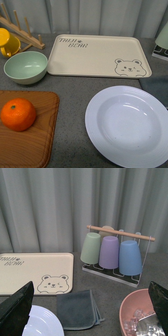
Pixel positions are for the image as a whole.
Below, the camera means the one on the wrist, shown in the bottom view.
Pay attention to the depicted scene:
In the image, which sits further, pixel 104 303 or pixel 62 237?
pixel 62 237

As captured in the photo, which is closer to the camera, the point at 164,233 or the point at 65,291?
the point at 65,291

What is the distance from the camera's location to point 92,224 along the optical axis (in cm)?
67.8

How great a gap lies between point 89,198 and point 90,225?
0.444ft

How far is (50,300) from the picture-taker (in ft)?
1.51

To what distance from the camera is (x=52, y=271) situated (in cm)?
59.0

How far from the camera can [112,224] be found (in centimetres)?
68.0

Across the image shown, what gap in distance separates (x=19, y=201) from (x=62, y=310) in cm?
47.8

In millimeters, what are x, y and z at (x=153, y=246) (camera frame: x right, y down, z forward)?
(367, -27, 750)

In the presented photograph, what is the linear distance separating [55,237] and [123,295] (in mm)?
408

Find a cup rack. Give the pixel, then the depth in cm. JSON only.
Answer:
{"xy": [121, 232], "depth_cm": 52.6}

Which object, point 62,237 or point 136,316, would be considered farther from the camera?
point 62,237

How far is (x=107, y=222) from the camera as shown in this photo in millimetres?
684

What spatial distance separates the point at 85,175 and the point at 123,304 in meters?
0.51

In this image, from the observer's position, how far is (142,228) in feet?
2.41

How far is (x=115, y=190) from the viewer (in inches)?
24.02

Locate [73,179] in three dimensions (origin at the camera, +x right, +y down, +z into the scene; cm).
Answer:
(-4.6, -30.8, 58.9)

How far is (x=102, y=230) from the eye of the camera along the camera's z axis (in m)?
0.56
